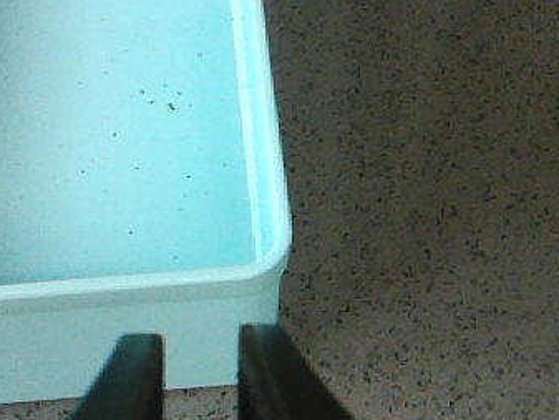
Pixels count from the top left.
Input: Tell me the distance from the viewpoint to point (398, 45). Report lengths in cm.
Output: 40.2 centimetres.
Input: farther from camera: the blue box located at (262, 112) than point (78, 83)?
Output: No.
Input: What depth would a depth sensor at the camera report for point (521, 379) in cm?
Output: 30.9 centimetres.
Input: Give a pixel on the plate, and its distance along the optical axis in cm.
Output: Not in the image.
